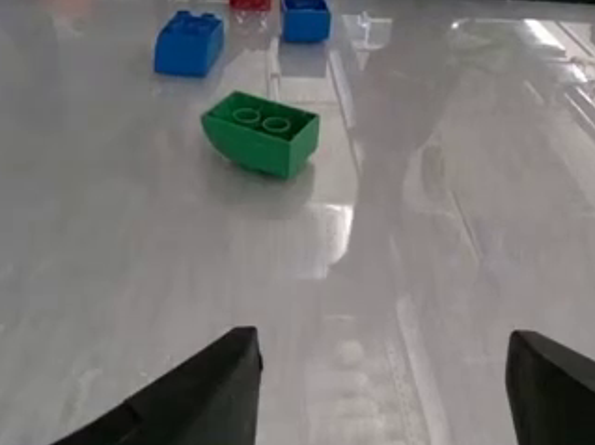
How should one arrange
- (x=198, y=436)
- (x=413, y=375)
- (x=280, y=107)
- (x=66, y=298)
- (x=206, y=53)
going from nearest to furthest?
(x=198, y=436)
(x=413, y=375)
(x=66, y=298)
(x=280, y=107)
(x=206, y=53)

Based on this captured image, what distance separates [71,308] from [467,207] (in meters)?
0.178

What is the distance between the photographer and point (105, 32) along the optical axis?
0.423m

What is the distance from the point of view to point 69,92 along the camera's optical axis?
0.352 meters

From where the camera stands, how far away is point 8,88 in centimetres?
35.1

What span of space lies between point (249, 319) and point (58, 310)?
0.068 metres

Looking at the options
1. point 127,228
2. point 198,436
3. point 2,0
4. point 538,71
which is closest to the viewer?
point 198,436

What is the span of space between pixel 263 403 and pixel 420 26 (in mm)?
362

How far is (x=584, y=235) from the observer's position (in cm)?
27.3

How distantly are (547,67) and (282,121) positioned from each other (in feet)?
0.773

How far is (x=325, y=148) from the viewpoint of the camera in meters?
0.320

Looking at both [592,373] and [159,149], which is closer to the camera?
[592,373]

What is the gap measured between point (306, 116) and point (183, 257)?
0.094m

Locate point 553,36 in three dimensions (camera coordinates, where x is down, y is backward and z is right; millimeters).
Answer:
(-146, -475, 201)

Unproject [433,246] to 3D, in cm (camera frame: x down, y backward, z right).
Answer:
(1.1, -26.0, 5.9)

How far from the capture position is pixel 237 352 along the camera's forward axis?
0.090m

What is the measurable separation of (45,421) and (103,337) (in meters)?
0.036

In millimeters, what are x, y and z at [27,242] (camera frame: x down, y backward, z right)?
(8, -248, -108)

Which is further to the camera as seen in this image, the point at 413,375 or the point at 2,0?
the point at 2,0

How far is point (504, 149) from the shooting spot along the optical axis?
0.331 m

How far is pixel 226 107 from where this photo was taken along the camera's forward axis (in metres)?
0.297

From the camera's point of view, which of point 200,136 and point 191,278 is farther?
point 200,136

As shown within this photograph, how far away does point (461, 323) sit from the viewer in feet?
0.740
